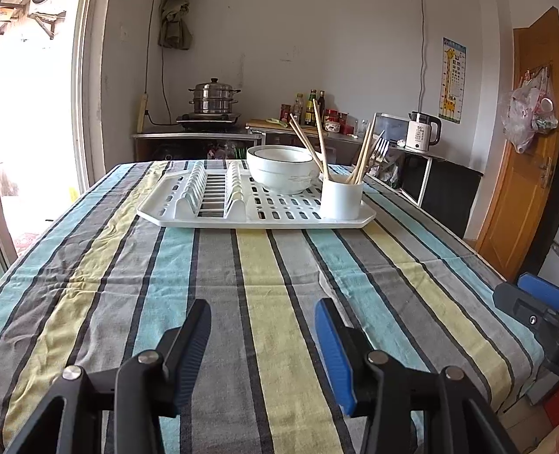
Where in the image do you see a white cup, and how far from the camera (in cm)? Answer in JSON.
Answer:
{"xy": [341, 199], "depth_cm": 41.6}

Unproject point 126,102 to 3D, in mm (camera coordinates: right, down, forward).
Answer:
(-796, -670, 1154)

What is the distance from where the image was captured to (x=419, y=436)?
130 millimetres

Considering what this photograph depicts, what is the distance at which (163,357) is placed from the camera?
0.255 ft

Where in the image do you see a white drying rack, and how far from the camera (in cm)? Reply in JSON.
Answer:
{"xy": [266, 221], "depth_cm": 39.6}

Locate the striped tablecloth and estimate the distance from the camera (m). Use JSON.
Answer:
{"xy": [222, 285], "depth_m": 0.273}

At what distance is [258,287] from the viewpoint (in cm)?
27.7

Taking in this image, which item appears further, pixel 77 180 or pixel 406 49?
pixel 406 49

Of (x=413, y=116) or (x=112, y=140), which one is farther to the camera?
(x=413, y=116)

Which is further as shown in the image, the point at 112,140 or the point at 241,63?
the point at 241,63

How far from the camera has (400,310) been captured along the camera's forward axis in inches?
10.34

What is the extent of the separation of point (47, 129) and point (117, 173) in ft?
3.569

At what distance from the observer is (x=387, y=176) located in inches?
69.41

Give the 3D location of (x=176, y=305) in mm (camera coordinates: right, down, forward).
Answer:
(-98, 75, 238)

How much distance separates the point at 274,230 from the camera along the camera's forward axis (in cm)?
39.5

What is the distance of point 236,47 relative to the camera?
152.3 centimetres

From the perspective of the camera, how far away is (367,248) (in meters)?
0.380

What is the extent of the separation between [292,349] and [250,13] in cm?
197.9

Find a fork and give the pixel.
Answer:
(378, 151)

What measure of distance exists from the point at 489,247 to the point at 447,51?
155.6 centimetres

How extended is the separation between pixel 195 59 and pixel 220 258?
69.91 inches
